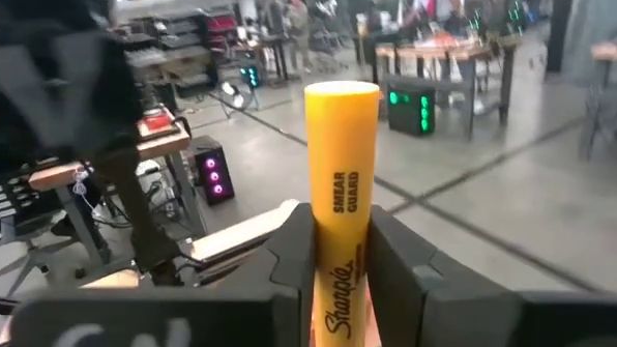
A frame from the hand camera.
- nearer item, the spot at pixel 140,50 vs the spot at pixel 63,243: the spot at pixel 140,50
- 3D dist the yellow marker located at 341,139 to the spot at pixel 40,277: 9 feet
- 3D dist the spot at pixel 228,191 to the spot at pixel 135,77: 10 feet
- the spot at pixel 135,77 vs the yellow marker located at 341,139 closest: the yellow marker located at 341,139
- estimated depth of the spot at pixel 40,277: 7 feet
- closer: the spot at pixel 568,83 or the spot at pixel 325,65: the spot at pixel 568,83
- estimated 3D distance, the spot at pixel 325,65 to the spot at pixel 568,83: 12 feet
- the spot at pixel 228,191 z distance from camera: 10 feet
